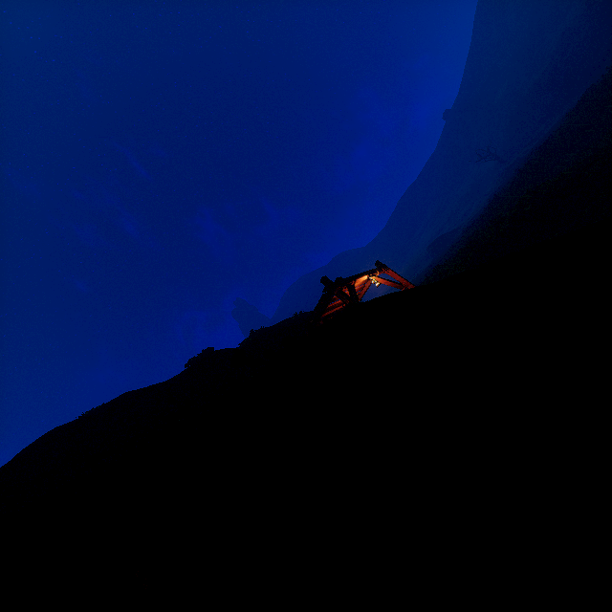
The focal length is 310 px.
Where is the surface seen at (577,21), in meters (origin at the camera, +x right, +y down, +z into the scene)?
(36.88, -38.70, 41.62)

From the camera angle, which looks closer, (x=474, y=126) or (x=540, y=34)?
(x=540, y=34)

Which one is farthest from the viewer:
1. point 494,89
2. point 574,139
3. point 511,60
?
point 494,89

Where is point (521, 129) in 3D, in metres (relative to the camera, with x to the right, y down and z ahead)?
(36.05, -29.49, 51.16)

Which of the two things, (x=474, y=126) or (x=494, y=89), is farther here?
(x=474, y=126)

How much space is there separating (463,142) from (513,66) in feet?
69.3

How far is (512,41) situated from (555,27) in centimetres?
1481

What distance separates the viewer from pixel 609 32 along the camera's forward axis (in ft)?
117

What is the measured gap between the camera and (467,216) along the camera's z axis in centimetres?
6222

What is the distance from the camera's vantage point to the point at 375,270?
13031mm

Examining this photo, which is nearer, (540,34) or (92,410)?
(92,410)

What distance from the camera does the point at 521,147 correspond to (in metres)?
51.7

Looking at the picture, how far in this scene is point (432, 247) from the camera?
56.8 meters

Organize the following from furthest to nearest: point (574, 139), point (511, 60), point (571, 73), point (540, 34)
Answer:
point (511, 60), point (540, 34), point (571, 73), point (574, 139)

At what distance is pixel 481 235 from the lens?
65.8 ft

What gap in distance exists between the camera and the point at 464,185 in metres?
75.1

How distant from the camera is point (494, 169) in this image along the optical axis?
58.3m

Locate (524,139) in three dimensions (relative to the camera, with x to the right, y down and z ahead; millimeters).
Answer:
(36350, -27760, 50906)

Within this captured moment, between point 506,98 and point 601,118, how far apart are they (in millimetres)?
48261

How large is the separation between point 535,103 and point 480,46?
42.8 meters

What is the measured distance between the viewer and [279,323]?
17.6 m

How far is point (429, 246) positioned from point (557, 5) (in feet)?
139

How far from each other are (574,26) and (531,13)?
856 inches
